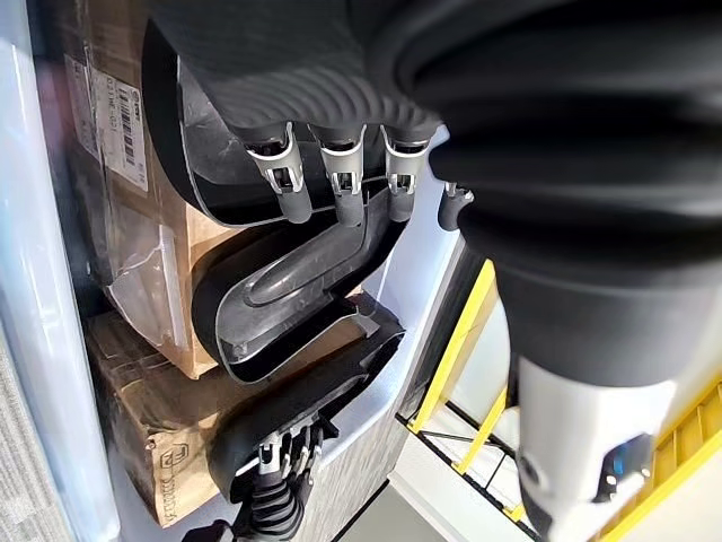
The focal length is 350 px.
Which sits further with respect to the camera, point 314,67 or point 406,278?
point 406,278

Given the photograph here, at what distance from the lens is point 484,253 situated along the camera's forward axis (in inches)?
2.65

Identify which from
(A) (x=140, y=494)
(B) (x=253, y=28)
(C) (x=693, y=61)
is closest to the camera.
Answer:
(C) (x=693, y=61)

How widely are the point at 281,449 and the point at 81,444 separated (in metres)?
0.21

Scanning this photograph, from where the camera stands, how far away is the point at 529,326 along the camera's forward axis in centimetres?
6.2

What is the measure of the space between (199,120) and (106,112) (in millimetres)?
98

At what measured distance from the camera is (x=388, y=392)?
21.64 inches

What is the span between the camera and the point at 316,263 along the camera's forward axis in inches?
15.17

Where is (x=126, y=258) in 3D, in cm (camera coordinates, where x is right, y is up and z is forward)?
(-21.2, 2.9, 31.0)

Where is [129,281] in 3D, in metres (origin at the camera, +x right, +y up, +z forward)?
(-0.202, 0.008, 0.298)

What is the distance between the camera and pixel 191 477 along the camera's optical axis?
1.125 ft

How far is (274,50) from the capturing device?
0.07 m

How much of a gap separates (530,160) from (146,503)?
1.501 feet

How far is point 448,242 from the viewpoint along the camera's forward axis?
1.509 feet

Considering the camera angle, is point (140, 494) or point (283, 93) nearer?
point (283, 93)

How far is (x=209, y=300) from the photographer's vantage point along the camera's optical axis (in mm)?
264

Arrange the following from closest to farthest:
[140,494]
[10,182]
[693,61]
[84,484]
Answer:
[693,61], [10,182], [84,484], [140,494]

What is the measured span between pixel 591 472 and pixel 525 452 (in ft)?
0.04

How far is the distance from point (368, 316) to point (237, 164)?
0.930 ft

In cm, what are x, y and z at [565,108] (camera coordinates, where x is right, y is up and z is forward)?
(2.6, 2.4, 4.7)

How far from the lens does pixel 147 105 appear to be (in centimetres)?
19.6

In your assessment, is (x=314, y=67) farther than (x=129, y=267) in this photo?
No
